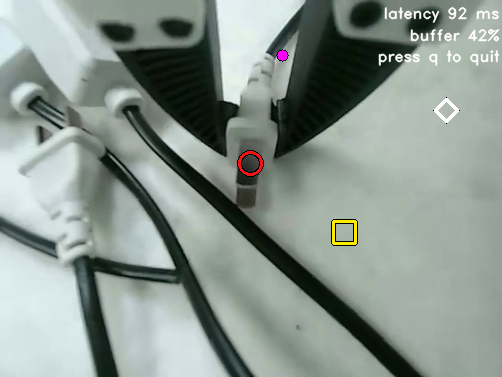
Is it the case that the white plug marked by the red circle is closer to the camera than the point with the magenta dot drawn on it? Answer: Yes.
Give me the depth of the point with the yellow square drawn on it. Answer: 0.128 metres.
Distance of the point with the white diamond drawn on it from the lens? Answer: 0.143 metres.
